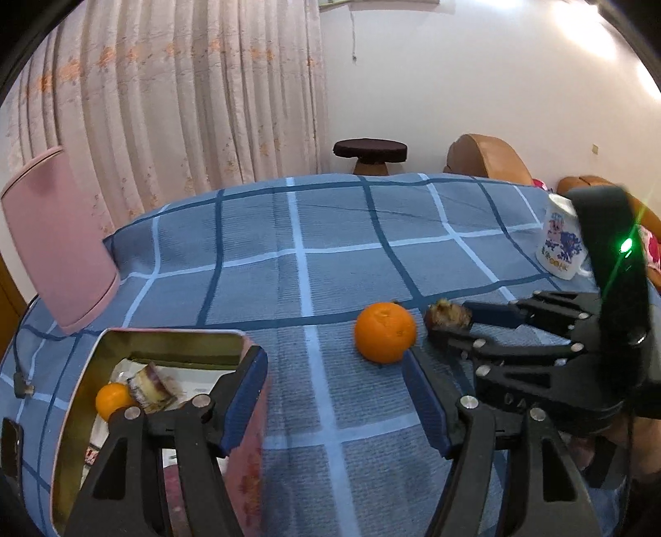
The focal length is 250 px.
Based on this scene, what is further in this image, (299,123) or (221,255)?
(299,123)

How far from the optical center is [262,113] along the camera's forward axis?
1326 millimetres

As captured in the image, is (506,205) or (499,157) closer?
(506,205)

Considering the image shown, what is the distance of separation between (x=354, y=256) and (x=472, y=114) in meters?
2.448

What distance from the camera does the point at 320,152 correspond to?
2173mm

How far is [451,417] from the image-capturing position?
0.207 feet

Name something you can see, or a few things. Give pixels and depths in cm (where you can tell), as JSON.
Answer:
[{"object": "cable plug", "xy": [23, 382]}, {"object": "tall pink container", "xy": [54, 244]}, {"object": "orange", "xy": [385, 333], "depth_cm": 16.9}, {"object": "pink tin", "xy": [244, 455], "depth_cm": 10.3}, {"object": "white printed mug", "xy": [558, 244]}, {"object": "phone", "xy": [10, 446]}]

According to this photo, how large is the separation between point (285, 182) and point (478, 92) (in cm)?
244.5

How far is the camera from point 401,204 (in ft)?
1.109

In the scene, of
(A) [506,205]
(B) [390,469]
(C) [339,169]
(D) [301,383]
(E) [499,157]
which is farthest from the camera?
(C) [339,169]

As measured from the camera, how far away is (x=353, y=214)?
0.329 meters

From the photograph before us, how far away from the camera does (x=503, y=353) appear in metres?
0.110

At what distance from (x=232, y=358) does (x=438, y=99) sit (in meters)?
2.582

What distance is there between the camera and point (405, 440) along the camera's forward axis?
0.136 metres

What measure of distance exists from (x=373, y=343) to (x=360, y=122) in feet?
8.318

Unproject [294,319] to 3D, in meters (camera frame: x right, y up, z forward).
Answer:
(-0.034, -0.031, 0.221)

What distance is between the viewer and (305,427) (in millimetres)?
147

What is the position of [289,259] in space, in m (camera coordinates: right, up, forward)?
(-0.049, 0.029, 0.285)
